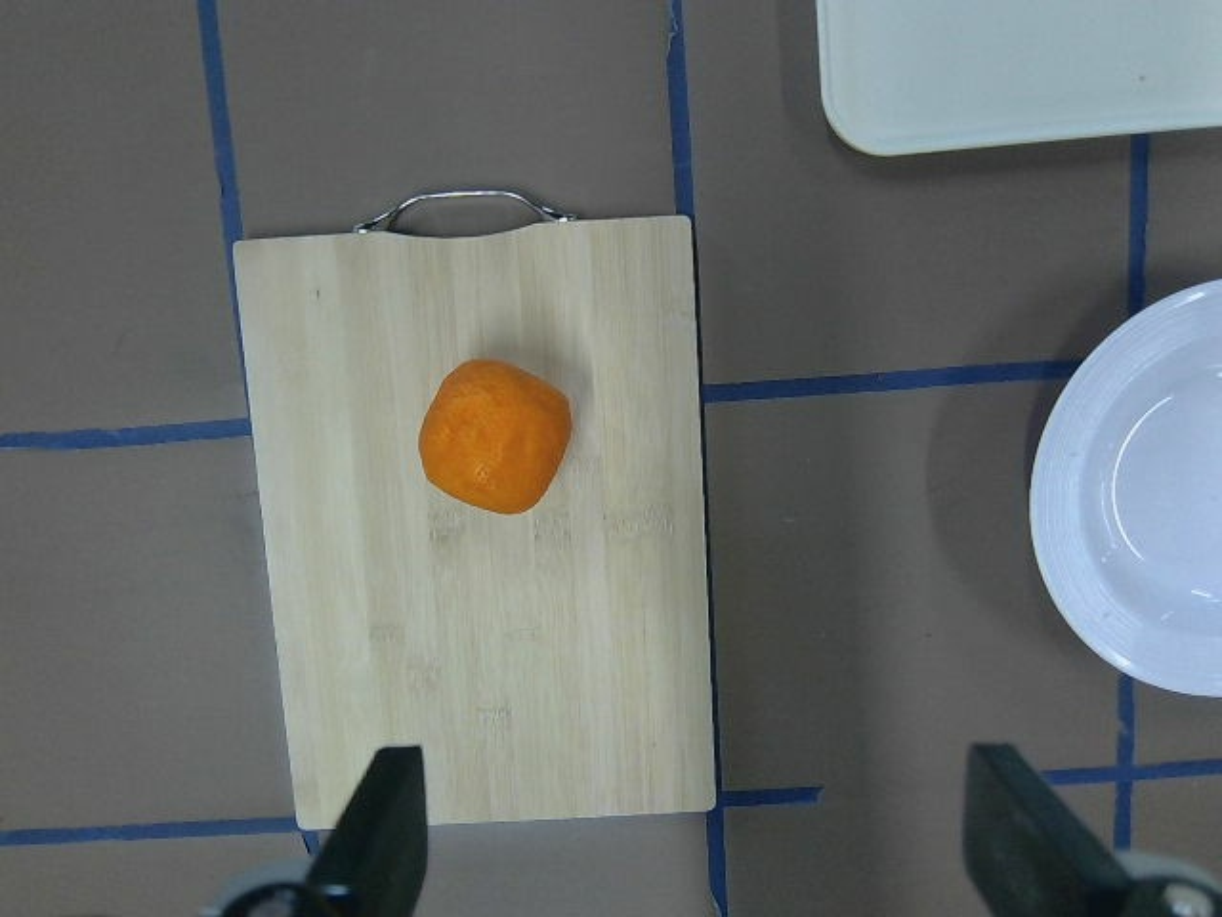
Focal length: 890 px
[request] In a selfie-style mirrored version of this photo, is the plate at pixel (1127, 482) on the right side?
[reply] No.
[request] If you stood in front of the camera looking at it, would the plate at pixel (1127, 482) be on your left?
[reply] Yes.
